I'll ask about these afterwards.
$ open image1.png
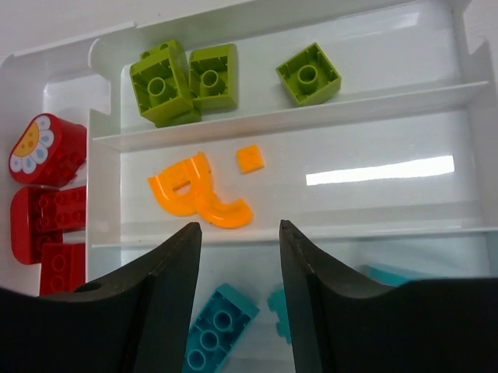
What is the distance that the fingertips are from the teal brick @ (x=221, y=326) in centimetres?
8.7 centimeters
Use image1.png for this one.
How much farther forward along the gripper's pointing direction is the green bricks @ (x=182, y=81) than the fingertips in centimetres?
10.8 centimeters
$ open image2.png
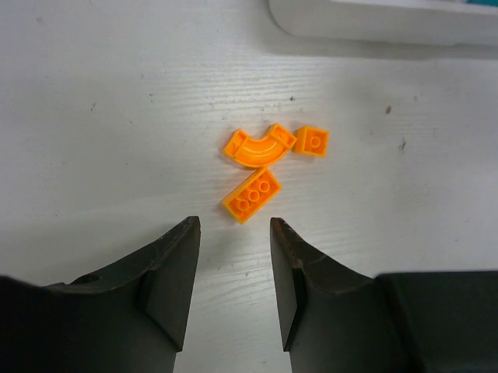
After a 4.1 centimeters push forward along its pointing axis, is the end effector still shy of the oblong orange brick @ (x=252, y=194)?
No
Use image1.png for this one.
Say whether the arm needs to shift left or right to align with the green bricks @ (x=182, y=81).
Left
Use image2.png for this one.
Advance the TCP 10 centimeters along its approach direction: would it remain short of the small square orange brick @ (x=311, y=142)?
No
